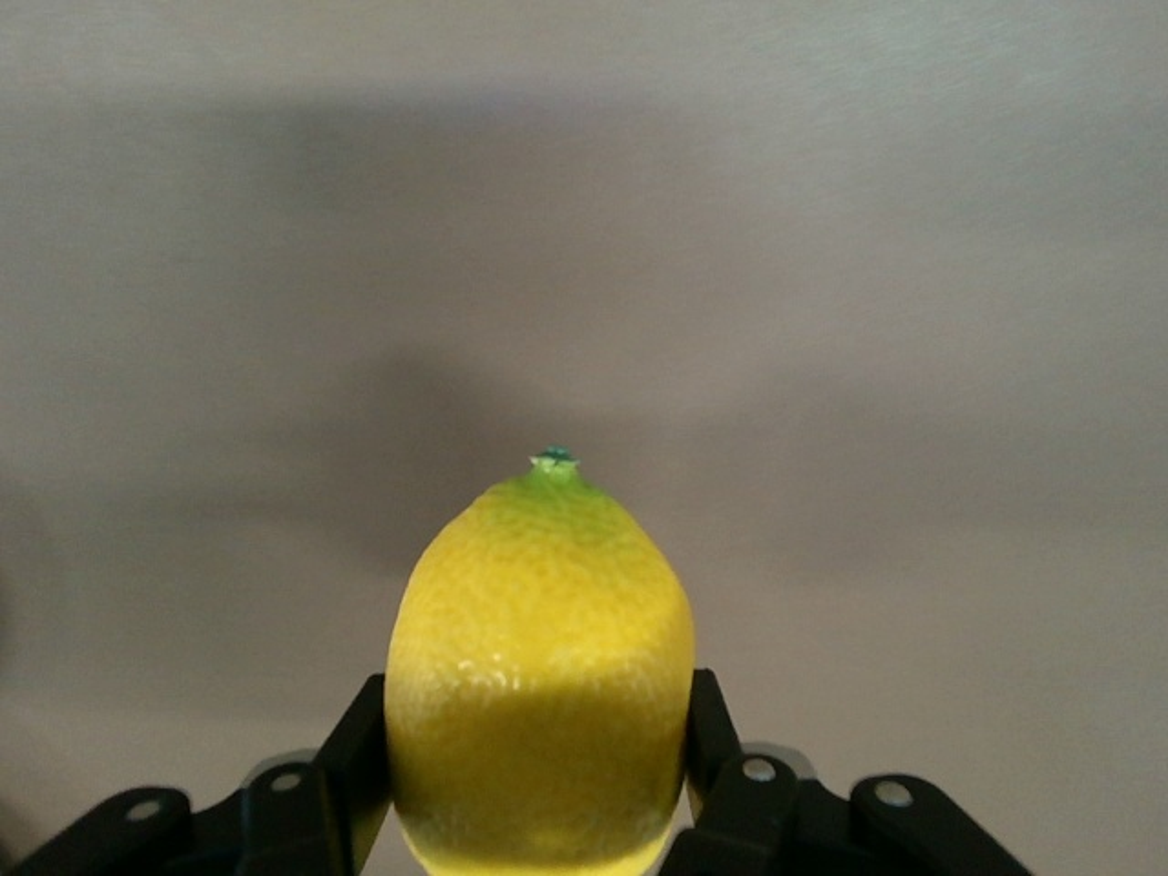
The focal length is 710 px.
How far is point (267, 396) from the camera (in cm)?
25.3
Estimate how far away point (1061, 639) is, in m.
0.28
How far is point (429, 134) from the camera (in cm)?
21.0
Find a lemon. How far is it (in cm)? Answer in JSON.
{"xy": [541, 661], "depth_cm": 11.9}
